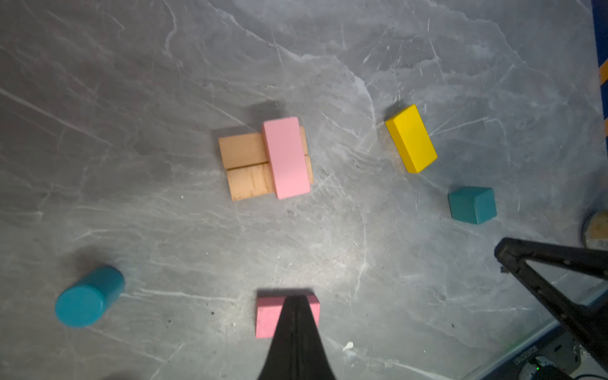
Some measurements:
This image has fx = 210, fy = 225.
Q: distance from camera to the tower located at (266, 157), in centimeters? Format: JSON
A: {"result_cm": 18.6}
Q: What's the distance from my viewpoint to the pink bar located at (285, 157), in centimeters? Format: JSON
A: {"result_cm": 17.5}
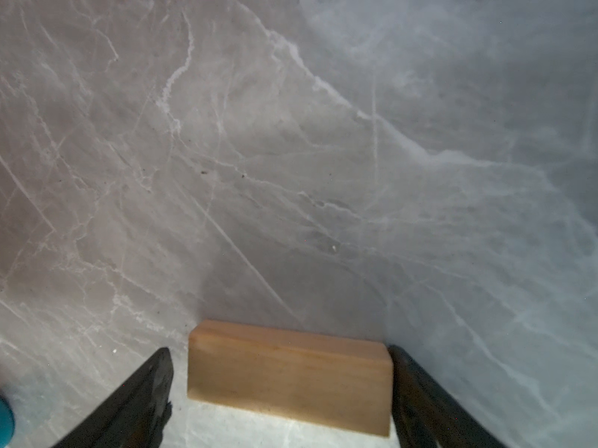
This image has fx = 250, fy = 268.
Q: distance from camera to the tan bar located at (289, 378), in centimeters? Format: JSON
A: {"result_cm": 9.2}
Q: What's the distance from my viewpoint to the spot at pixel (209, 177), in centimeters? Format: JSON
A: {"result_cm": 10.8}
